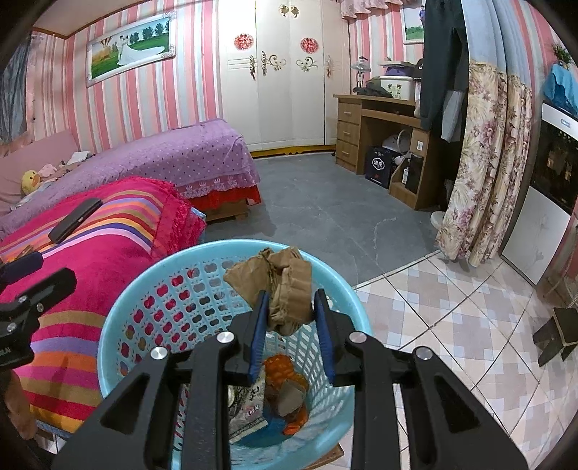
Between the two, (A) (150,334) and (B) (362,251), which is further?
(B) (362,251)

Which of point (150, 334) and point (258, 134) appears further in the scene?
point (258, 134)

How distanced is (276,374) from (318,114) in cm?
269.5

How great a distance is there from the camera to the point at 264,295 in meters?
0.107

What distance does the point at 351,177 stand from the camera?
1883 mm

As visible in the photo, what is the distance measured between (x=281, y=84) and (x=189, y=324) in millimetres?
2548

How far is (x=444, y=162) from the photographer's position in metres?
1.186

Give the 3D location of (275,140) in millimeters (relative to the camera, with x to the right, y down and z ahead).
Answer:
(-168, -1116, 2412)

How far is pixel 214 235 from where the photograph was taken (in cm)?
118.6

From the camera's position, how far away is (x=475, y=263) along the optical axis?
2.572ft

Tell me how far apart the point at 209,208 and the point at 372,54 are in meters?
2.424

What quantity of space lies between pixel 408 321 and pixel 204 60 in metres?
3.271

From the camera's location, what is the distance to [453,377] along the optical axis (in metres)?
0.046

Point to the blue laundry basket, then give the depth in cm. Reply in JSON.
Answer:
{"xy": [119, 318], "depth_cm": 16.6}

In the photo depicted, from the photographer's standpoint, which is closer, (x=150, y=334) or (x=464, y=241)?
(x=150, y=334)

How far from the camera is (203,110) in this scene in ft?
7.943

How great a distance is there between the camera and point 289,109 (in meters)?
2.249

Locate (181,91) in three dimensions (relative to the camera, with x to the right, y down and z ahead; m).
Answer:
(-1.395, -1.871, 2.153)
